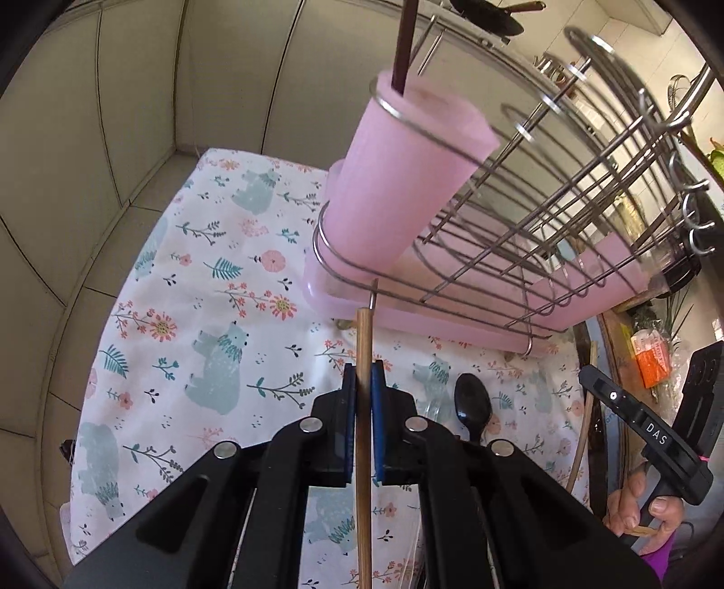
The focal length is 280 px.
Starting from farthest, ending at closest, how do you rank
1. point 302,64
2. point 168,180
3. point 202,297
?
point 168,180
point 302,64
point 202,297

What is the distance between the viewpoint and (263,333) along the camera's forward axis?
0.19 meters

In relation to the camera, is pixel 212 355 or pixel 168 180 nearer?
pixel 212 355

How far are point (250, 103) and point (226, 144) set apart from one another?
0.20 m

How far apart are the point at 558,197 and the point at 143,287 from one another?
261 millimetres

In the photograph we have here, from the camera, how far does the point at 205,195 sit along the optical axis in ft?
0.70

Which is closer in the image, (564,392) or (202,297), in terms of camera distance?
(202,297)

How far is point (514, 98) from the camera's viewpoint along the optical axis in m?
0.60

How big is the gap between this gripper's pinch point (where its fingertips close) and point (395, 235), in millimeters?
73

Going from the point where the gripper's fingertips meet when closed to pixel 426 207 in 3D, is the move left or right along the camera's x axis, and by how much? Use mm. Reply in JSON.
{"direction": "right", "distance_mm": 31}

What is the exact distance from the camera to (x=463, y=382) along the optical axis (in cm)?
22.1

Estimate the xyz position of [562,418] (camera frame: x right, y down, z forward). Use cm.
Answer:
(24.3, 14.5, 25.0)

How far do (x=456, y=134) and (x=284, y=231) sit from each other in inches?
6.97

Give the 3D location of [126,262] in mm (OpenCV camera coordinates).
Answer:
(-667, -102, 572)

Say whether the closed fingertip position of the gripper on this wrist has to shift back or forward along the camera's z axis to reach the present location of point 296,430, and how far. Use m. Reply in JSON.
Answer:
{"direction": "back", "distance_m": 0.055}

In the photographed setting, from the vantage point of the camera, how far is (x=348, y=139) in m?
0.82

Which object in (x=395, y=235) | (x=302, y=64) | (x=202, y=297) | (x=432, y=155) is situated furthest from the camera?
(x=302, y=64)

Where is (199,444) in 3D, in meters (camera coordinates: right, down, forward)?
(-0.100, 0.090, 0.133)

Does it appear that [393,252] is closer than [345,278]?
Yes

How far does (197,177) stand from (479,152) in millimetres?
251

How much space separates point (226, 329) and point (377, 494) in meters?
0.16

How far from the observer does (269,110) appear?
710 millimetres

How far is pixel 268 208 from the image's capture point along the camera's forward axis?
235mm

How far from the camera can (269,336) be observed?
0.19 metres

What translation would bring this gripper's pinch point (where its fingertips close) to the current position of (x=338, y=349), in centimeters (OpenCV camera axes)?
(-1.7, 0.2, 7.0)

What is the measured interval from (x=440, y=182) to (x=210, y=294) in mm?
167

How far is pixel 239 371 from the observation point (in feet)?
0.55
